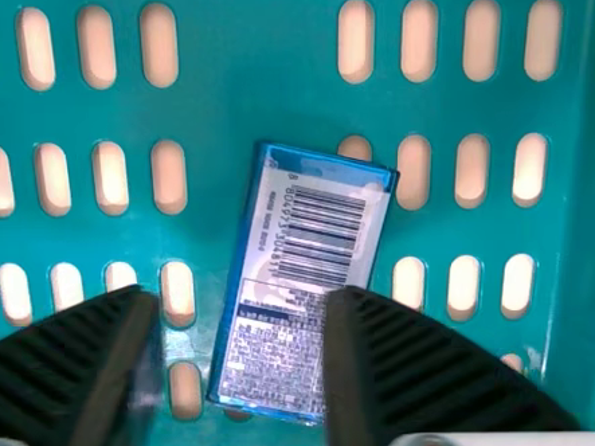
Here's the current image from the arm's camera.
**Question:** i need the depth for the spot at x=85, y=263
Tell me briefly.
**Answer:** About 6.4 in from the camera.

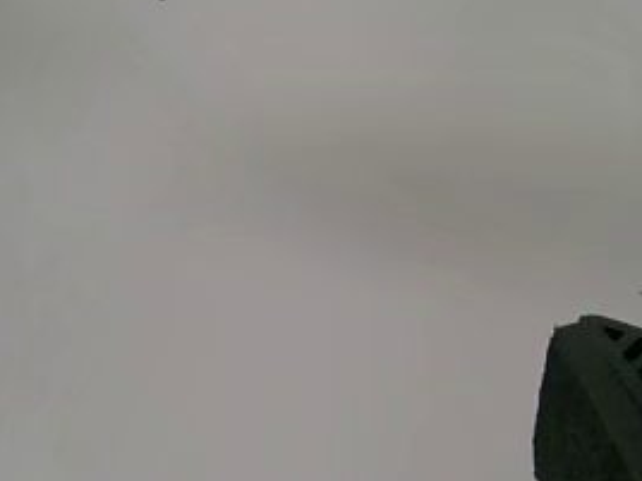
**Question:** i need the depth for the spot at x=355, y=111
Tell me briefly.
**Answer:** About 16.0 in from the camera.

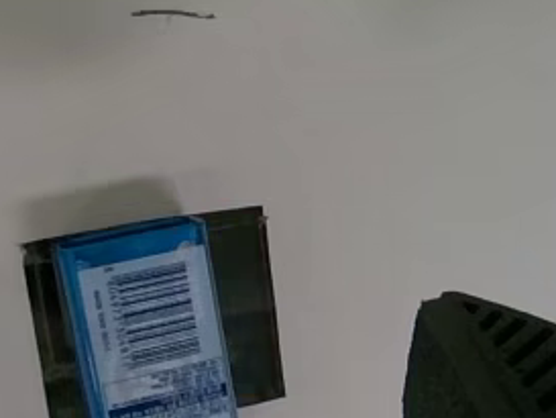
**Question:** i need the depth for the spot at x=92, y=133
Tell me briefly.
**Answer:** About 8.4 in from the camera.

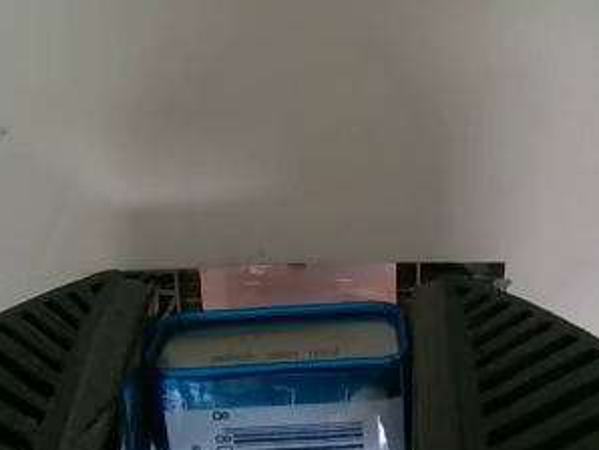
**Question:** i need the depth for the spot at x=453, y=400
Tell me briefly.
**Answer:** About 3.6 in from the camera.

